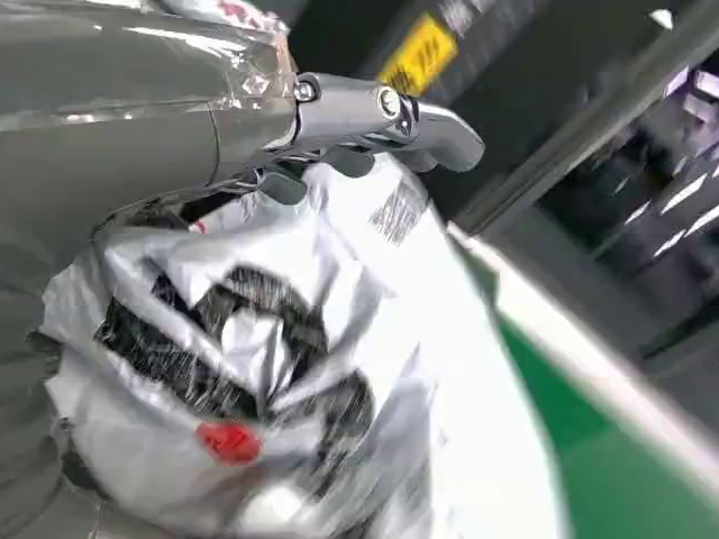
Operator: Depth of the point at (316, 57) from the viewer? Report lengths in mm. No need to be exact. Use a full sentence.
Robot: The distance from the camera to the point at (316, 57) is 269 millimetres.
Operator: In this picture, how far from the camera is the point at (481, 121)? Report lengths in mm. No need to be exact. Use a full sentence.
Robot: Along the camera's viewing axis, the point at (481, 121) is 264 millimetres out.
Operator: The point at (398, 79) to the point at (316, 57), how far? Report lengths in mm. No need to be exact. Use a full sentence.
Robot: The point at (398, 79) and the point at (316, 57) are 48 millimetres apart.
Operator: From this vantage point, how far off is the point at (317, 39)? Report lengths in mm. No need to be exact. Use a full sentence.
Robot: The distance between the camera and the point at (317, 39) comes out to 265 millimetres.
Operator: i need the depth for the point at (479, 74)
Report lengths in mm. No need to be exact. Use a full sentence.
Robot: In this image, the depth of the point at (479, 74) is roughly 254 millimetres.
